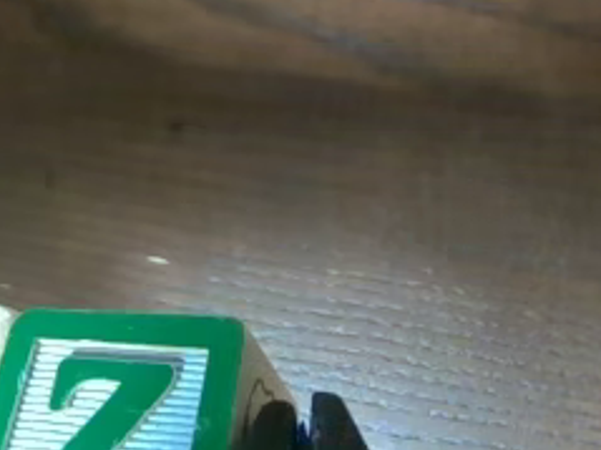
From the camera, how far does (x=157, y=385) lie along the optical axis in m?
0.089

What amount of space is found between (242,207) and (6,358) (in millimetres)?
115

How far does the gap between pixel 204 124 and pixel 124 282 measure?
0.046m

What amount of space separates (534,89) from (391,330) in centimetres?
6.7

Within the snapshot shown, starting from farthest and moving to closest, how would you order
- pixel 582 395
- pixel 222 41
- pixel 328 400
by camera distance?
1. pixel 222 41
2. pixel 582 395
3. pixel 328 400

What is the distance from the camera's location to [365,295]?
0.653 ft

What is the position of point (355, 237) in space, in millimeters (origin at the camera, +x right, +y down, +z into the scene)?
(13, 3, 200)

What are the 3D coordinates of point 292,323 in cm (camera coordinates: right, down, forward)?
(-0.2, 2.4, 20.2)

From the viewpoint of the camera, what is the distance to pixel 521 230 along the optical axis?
0.631 ft

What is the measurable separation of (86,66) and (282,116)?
56mm

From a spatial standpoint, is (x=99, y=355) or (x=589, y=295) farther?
(x=589, y=295)

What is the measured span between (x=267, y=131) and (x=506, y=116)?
0.058m

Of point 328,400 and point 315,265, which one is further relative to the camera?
point 315,265

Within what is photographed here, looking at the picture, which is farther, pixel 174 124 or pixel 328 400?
pixel 174 124

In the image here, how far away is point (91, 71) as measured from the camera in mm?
216

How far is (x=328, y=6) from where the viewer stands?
0.668 feet

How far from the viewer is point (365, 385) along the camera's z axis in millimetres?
198

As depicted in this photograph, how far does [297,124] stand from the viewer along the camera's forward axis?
204 mm

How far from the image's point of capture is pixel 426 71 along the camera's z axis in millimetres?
198

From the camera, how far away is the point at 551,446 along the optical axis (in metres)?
0.189

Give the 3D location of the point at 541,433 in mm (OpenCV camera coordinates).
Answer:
(55, 47, 190)

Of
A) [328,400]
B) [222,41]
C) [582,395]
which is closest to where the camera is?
[328,400]

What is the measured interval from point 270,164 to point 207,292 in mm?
36
